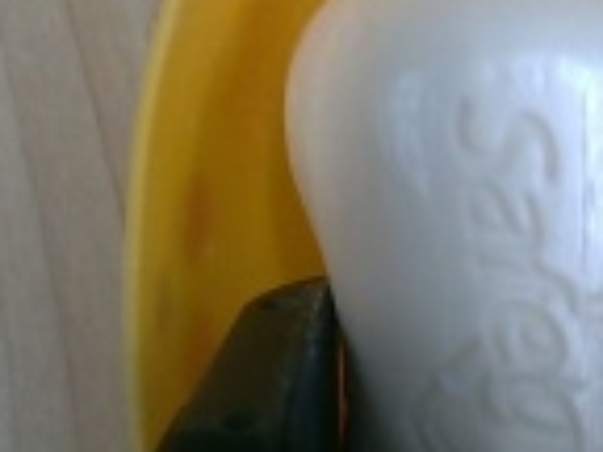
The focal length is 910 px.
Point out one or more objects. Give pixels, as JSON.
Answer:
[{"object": "yellow oval soap dish", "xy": [203, 223]}]

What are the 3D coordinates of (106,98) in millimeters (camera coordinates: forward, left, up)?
(143, 28, 18)

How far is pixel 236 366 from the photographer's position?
0.079 m

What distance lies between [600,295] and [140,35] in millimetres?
89

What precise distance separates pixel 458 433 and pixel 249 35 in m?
0.057

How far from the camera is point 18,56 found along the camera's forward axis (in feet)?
0.472

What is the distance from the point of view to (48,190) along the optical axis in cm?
14.4

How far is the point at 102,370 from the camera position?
144mm

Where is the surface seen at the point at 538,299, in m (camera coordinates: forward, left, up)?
(0.076, -0.020, -0.006)

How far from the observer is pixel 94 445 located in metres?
0.144

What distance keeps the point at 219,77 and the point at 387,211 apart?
0.134 feet

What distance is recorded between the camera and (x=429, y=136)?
7.7cm

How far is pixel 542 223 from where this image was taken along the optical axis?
0.076 meters

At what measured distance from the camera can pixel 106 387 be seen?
5.67 inches
